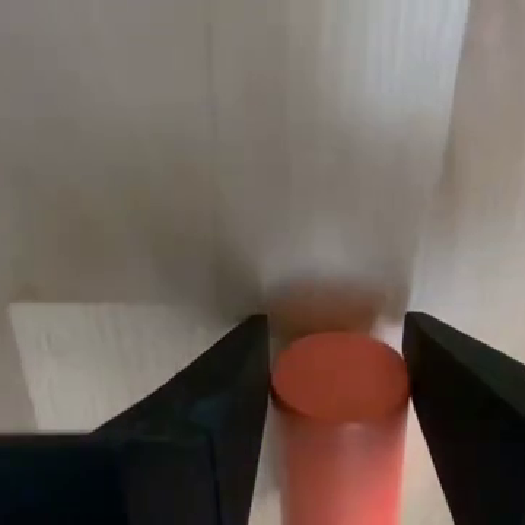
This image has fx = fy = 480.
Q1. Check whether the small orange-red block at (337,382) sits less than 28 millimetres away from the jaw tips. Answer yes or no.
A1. yes

